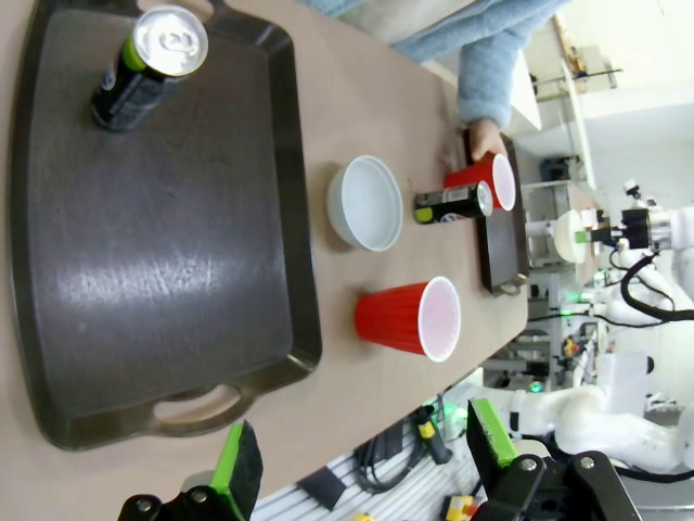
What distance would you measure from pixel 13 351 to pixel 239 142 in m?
0.285

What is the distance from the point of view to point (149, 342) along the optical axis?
0.300 metres

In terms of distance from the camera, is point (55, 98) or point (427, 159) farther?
point (427, 159)

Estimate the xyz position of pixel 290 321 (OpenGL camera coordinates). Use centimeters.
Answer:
(-5.3, -5.7, -41.6)

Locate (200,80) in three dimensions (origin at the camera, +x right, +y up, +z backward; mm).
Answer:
(-137, 185, -342)

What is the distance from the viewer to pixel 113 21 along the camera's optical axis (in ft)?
0.874

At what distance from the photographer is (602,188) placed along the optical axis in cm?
359.4

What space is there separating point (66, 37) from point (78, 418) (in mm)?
317

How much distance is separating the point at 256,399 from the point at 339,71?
424 mm

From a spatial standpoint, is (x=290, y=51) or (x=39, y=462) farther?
(x=290, y=51)

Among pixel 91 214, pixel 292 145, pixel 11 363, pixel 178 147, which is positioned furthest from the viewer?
pixel 292 145

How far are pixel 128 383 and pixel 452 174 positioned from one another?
60.1cm

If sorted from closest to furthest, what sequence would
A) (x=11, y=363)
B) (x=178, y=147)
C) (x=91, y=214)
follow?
(x=11, y=363), (x=91, y=214), (x=178, y=147)

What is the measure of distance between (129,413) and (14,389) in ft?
0.329

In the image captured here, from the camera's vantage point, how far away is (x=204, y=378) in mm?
337

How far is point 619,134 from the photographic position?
10.399 feet

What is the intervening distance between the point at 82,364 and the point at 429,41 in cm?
66.6

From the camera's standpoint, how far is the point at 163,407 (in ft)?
0.994

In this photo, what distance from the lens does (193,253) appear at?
0.337m

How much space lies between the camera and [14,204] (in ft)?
0.687

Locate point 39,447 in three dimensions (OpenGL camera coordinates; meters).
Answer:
(-0.229, -0.137, -0.215)

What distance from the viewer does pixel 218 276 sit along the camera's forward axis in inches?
14.02

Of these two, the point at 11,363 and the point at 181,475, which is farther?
the point at 181,475
